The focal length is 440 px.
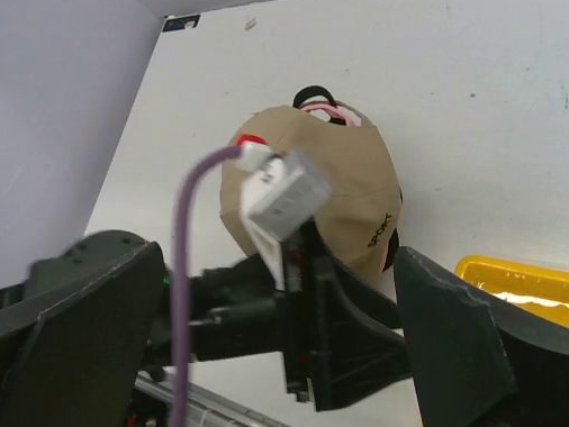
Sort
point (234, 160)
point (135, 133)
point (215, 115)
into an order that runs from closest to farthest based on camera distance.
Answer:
point (234, 160) → point (215, 115) → point (135, 133)

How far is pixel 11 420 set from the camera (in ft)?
0.24

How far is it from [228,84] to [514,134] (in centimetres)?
51.6

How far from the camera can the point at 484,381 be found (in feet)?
0.26

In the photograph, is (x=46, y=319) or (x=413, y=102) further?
(x=413, y=102)

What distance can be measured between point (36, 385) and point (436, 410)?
0.09 metres

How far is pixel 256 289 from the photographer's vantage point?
0.28m

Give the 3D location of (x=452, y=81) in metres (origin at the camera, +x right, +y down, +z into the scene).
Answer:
(0.237, -0.186, 0.610)

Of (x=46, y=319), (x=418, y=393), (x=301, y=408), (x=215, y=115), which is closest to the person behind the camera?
(x=46, y=319)

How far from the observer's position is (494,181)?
53.9 centimetres

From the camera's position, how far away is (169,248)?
785 millimetres

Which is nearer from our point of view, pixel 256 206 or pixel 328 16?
pixel 256 206

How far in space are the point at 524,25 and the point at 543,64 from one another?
71 millimetres

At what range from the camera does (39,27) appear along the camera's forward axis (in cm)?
83.9

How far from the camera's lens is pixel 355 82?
0.69 metres

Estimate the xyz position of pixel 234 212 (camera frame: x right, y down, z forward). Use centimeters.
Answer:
(-4.7, -0.1, 42.2)

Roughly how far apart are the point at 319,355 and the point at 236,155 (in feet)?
0.42

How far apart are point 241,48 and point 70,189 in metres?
0.47

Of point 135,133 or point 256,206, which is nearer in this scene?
point 256,206

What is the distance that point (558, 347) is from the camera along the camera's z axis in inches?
2.57

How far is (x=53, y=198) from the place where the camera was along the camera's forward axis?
91.4 centimetres

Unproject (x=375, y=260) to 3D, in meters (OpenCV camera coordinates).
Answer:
(0.099, 0.051, 0.482)

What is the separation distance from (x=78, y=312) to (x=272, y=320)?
0.19 meters
